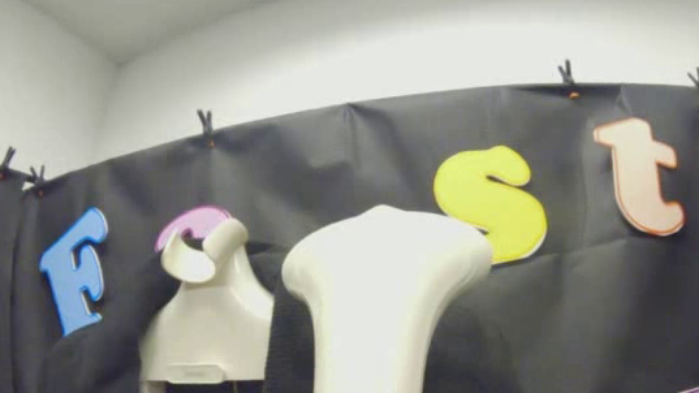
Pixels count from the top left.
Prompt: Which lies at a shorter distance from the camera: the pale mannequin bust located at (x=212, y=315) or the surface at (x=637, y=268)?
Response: The pale mannequin bust located at (x=212, y=315).

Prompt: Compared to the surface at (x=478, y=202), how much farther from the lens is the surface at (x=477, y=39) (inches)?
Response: Around 16.2 inches.

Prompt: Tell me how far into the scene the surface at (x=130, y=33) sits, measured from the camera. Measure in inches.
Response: Around 74.7 inches.

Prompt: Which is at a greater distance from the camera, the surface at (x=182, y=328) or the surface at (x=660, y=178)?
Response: The surface at (x=660, y=178).

